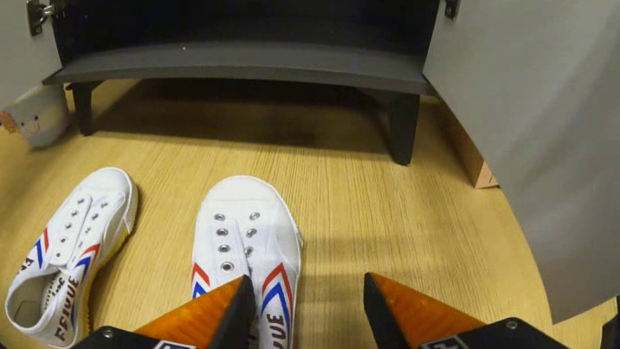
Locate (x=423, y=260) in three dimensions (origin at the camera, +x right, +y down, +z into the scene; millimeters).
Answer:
(102, 89, 223)

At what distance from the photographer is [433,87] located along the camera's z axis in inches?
8.74

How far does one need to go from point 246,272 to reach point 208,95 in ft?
1.11

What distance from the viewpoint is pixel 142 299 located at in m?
0.17

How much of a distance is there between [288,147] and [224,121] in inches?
4.11

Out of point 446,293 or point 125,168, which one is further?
point 125,168

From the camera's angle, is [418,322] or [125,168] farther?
[125,168]

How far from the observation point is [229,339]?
0.10 meters

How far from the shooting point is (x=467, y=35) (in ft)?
0.49

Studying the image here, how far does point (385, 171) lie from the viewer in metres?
0.30

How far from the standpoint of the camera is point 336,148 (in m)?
0.33

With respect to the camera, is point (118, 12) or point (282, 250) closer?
point (282, 250)

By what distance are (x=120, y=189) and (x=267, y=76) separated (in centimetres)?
18.2

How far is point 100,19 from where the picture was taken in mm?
270

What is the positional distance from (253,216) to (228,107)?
24.0 centimetres

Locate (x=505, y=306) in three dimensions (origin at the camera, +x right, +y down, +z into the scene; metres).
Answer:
(0.180, 0.143, 0.180)

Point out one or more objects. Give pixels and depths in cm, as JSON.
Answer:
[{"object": "shoe cabinet", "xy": [249, 61], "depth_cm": 22.7}, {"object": "light wooden floor", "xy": [345, 198], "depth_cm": 27.3}]

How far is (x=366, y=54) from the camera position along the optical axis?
266 millimetres
